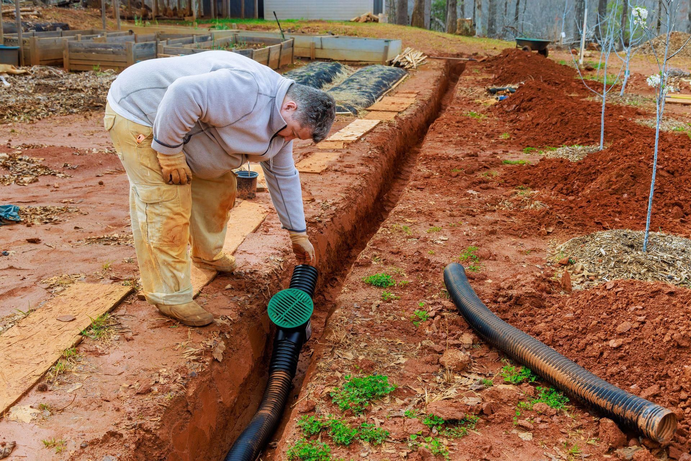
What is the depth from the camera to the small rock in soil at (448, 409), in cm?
302.1
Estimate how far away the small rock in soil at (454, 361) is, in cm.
346.5
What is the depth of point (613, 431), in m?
2.791
